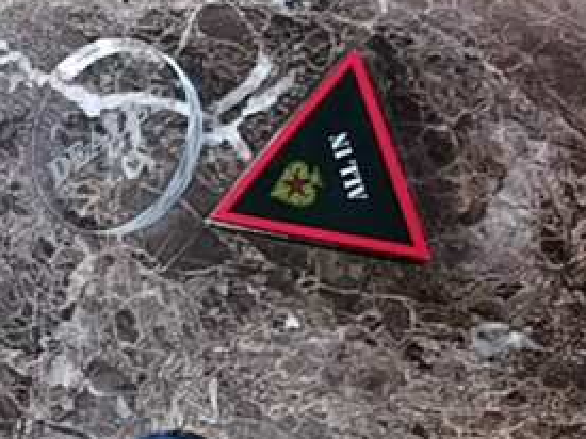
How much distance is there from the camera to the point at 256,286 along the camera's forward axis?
20.5 cm

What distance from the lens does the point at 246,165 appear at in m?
0.210

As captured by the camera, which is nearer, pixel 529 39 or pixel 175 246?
pixel 529 39

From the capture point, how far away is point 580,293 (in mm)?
178

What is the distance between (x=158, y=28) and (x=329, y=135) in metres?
0.073

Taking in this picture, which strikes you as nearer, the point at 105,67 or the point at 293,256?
the point at 293,256

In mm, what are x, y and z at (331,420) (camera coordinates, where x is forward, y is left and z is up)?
(194, -10, -55)

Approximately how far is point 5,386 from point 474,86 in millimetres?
175

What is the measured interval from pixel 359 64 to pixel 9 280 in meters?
0.133

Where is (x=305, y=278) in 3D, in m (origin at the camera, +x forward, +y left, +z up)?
(0.201, -0.003, -0.016)

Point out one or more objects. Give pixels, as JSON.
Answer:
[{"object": "clear round disc", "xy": [116, 135]}]

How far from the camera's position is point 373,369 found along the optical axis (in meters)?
0.192

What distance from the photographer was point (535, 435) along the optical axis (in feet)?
0.581

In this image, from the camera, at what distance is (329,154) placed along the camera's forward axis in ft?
0.630

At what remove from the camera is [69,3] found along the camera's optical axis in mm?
237

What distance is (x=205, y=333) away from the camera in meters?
0.208

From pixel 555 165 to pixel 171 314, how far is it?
116mm
